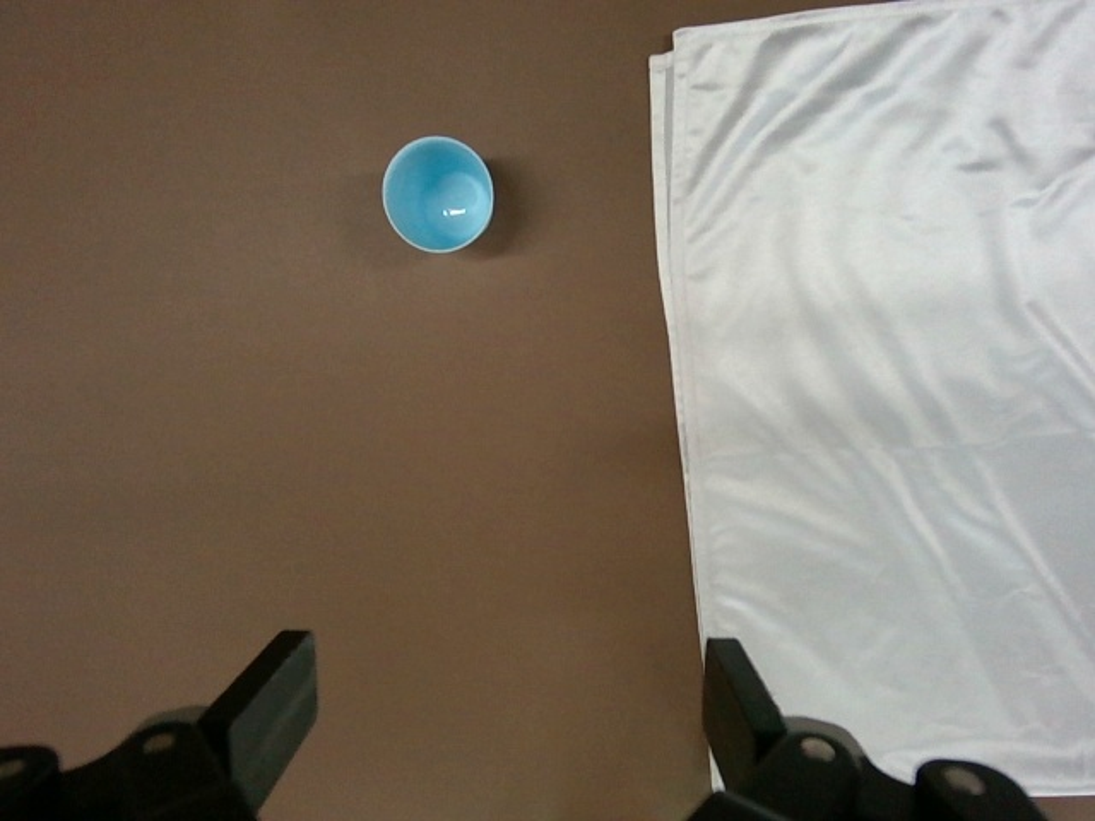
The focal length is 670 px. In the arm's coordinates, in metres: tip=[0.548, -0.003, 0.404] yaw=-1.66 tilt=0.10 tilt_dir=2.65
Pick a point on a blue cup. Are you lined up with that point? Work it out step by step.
Blue cup: at (438, 189)
Where the gripper would land: (559, 404)
Offset right in the picture ≈ -0.092 m
Offset up in the picture ≈ 0.176 m
Picture right, in the arm's axes = (cos(yaw), sin(yaw)) = (cos(-1.66), sin(-1.66)) = (-0.089, -0.996)
Picture up, in the arm's axes = (-sin(yaw), cos(yaw)) = (0.996, -0.089)
Move = offset right × picture right + offset up × picture up = -0.092 × (-0.089, -0.996) + 0.176 × (0.996, -0.089) = (0.183, 0.076) m
Goal = tip + move = (0.548, -0.003) + (0.183, 0.076) = (0.731, 0.073) m
Distance to move = √(0.183² + 0.076²) = 0.198 m
Lined up (within 0.02 m)? 0.198 ≥ 0.02, so no
